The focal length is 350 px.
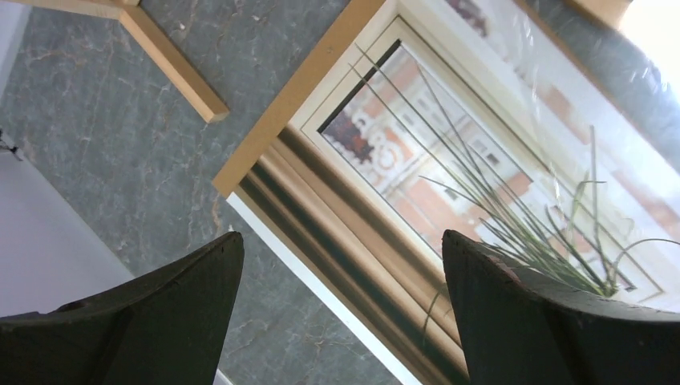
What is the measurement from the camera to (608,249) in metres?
0.264

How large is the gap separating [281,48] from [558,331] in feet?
0.952

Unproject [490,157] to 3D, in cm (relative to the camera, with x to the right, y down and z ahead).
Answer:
(11.3, -2.8, 26.9)

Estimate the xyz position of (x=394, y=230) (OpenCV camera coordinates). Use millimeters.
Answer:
(45, 33, 314)

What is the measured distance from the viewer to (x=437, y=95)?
265mm

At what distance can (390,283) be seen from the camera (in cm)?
33.4

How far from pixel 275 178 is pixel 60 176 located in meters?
0.320

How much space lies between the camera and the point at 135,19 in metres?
0.309

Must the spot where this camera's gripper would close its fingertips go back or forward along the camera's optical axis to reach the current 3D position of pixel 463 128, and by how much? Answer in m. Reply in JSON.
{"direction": "forward", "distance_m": 0.119}

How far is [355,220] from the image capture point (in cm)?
32.3

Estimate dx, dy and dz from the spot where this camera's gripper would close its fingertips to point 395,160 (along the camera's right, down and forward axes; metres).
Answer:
(0.044, -0.047, 0.143)

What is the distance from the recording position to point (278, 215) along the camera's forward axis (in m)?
0.349

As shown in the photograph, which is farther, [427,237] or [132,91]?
[132,91]

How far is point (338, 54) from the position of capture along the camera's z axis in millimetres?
278

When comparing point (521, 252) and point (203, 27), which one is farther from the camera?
point (203, 27)

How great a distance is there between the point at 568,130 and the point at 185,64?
0.329m

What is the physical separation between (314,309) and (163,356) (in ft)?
1.015

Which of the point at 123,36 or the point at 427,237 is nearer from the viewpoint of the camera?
the point at 427,237

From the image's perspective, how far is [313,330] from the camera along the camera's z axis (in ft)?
1.280

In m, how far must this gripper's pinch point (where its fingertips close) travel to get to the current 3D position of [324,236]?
0.193

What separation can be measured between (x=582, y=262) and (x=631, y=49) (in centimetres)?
15.7

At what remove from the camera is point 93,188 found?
0.431 metres

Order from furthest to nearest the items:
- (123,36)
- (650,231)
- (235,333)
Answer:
(235,333) > (123,36) > (650,231)

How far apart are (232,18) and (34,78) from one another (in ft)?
0.935

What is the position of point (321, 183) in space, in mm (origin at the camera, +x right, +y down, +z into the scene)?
(-22, -10, 322)

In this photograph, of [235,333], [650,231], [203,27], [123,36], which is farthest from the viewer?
[235,333]

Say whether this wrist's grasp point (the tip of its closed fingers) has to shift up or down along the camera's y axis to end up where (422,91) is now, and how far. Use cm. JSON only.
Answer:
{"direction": "up", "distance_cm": 9.7}
